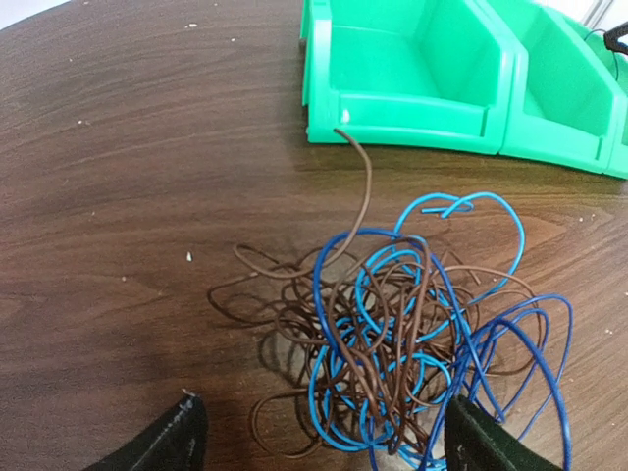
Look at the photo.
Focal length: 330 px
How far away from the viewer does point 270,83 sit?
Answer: 22.1 cm
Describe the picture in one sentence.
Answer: A tangled pile of brown, light blue and dark blue wires lies on a dark wooden surface in front of green plastic bins, with black gripper fingers at the bottom edge.
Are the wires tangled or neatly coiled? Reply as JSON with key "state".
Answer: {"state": "tangled"}
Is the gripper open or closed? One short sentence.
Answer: The gripper is open.
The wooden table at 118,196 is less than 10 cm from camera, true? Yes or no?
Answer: no
